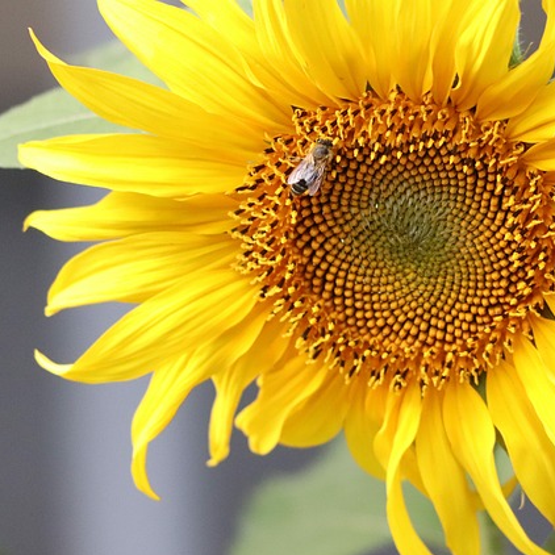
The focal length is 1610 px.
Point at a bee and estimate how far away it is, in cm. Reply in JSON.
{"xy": [311, 168], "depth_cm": 36.3}
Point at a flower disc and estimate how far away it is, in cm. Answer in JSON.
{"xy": [403, 238], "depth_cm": 38.2}
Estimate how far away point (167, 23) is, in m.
0.345
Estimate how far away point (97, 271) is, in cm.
36.6
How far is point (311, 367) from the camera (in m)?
0.399
